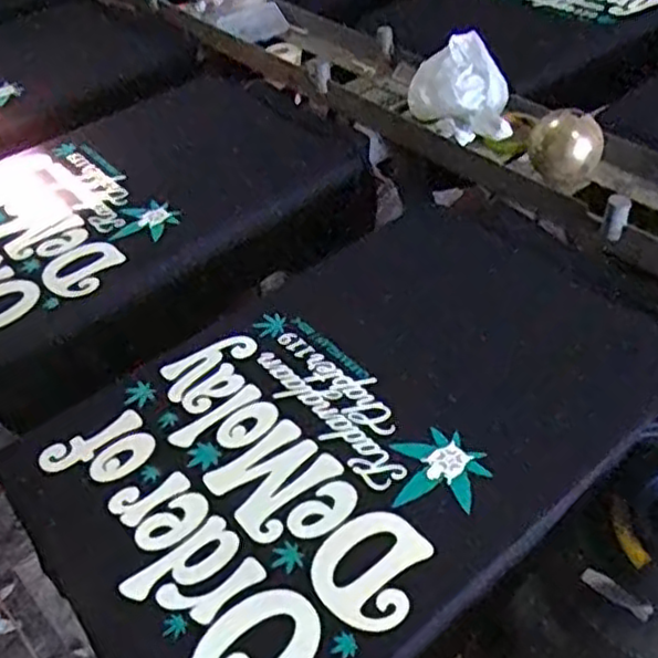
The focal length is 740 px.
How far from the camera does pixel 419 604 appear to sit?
0.60 meters

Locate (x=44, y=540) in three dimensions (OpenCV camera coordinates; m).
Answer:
(-0.257, 0.191, 0.678)

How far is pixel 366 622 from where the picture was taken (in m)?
0.60

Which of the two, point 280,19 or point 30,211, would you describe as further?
point 280,19

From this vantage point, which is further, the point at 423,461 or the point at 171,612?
the point at 423,461

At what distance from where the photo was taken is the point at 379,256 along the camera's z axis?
1.05m

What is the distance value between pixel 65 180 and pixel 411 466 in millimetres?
798

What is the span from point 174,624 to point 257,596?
0.07 metres

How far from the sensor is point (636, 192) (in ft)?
3.29

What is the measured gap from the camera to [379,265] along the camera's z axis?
1030 mm

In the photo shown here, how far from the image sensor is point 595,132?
1.03 m

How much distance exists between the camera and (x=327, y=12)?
1.64 metres

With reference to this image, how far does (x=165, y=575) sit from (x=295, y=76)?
3.579ft

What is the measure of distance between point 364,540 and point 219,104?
3.382 feet

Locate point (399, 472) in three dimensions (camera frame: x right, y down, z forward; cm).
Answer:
(6.6, 13.5, 70.1)

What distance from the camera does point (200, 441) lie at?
0.75 meters

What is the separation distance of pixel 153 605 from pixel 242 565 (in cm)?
7.9

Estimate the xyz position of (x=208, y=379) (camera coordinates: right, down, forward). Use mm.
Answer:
(-131, 55, 810)

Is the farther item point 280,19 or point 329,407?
point 280,19

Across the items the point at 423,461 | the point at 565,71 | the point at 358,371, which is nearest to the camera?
the point at 423,461

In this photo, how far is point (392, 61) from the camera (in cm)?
138.5

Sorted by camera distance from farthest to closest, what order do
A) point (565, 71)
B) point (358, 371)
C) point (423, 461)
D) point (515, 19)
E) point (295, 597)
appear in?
point (515, 19), point (565, 71), point (358, 371), point (423, 461), point (295, 597)

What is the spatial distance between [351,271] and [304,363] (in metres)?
0.23
